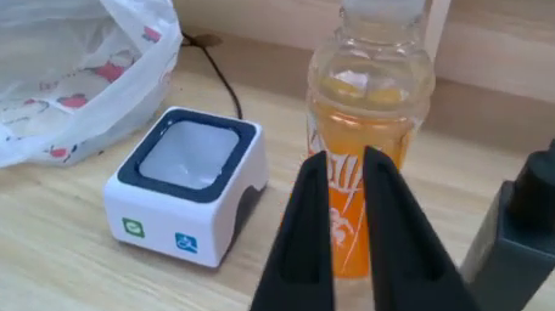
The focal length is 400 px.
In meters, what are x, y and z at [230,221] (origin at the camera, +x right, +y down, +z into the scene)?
(-0.037, 0.053, 0.318)

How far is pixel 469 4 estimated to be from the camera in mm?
467

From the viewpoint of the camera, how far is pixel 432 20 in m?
0.40

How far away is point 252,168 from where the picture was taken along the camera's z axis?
1.128ft

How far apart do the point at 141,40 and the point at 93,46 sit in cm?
14.9

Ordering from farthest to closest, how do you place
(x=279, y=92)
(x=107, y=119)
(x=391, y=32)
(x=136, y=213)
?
(x=279, y=92) > (x=107, y=119) > (x=136, y=213) > (x=391, y=32)

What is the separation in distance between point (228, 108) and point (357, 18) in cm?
33.1

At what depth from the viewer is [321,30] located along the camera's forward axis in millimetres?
582

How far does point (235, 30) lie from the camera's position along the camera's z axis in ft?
2.15

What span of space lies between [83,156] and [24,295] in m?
0.15

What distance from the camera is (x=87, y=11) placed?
1.916ft

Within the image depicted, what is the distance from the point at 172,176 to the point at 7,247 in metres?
0.16

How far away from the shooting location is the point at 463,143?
1.416 feet

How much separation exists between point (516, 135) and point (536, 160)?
0.29 meters

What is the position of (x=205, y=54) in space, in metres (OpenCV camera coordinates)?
(-0.100, -0.142, 0.579)

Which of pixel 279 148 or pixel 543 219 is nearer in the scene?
pixel 543 219

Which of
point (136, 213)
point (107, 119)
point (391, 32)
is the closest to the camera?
point (391, 32)

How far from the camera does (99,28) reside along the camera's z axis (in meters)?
0.62

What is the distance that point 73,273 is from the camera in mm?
330

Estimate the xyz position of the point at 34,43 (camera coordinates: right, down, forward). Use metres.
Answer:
(-0.334, -0.155, 0.593)

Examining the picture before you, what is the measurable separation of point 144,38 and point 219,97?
0.11 m

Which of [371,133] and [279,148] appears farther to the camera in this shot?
[279,148]

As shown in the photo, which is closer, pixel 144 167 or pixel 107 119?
pixel 144 167
